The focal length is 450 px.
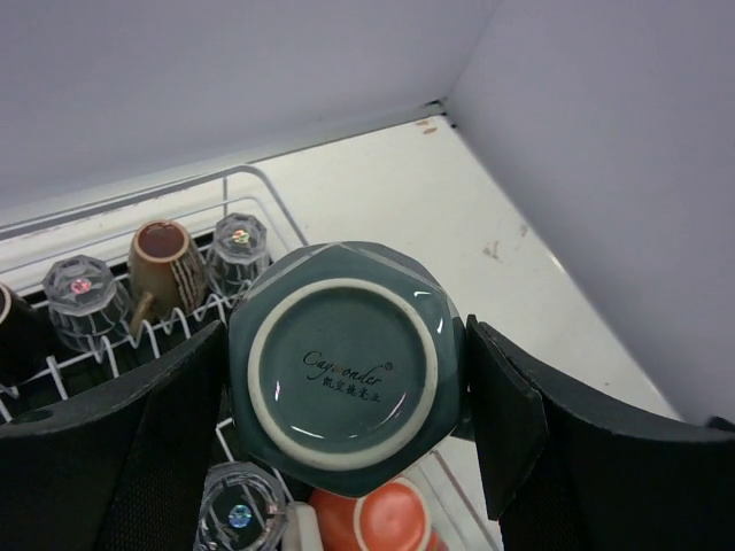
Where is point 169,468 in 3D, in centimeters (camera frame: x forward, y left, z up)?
(10.4, 4.8, -4.5)

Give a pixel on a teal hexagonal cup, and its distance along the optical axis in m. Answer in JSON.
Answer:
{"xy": [346, 367], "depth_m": 0.111}

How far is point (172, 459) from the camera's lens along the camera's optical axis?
10.6 centimetres

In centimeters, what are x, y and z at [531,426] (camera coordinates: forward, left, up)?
(8.0, -2.8, -2.6)

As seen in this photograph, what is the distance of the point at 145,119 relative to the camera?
0.491 m

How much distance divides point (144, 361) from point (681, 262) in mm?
661

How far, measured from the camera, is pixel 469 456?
0.504 meters

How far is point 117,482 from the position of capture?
8.5cm

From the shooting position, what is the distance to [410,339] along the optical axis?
0.112 m

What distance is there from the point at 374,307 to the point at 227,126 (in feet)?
1.751

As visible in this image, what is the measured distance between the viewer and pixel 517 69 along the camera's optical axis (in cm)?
68.8

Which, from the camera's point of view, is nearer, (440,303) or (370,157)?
(440,303)

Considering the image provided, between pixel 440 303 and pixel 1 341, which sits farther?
pixel 1 341

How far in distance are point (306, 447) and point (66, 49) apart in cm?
44.7

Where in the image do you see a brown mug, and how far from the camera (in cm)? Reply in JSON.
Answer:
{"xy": [167, 264], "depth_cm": 35.7}

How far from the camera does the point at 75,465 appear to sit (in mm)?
74

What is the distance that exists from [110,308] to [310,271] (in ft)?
1.041

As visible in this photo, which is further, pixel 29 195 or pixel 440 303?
pixel 29 195

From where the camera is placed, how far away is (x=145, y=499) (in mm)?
94
